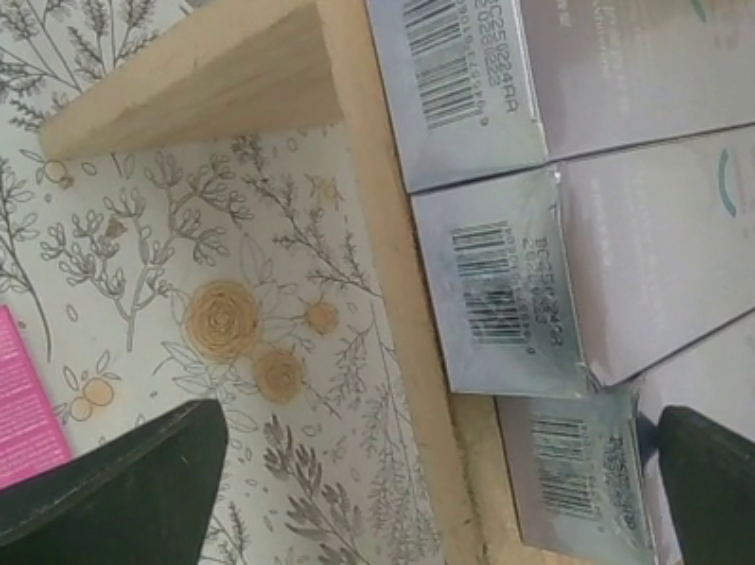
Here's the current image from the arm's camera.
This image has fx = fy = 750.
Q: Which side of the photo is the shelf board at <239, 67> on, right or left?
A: left
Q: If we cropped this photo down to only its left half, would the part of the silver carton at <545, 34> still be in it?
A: no
